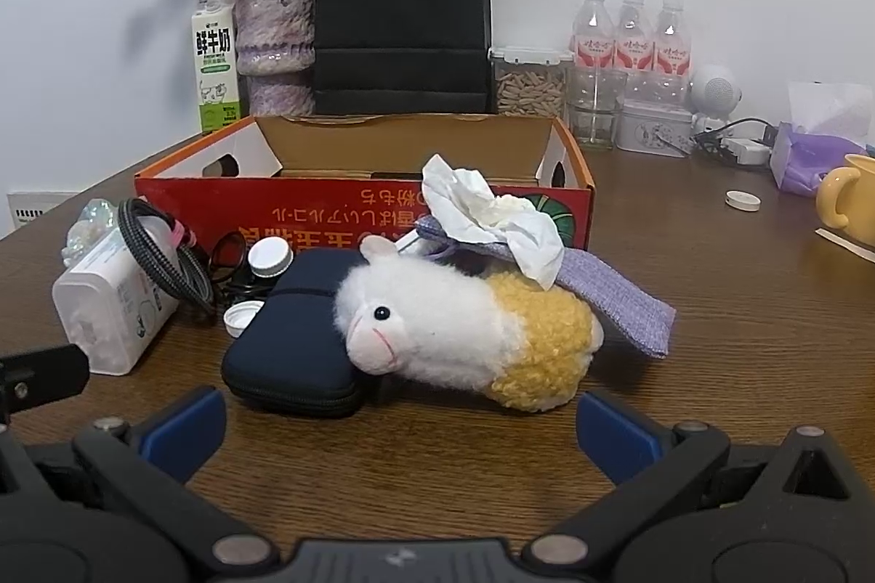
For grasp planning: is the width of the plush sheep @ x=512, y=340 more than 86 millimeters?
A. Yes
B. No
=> B
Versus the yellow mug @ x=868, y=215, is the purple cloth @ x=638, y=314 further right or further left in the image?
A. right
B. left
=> B
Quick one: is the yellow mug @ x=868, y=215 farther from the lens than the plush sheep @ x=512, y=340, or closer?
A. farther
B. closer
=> A
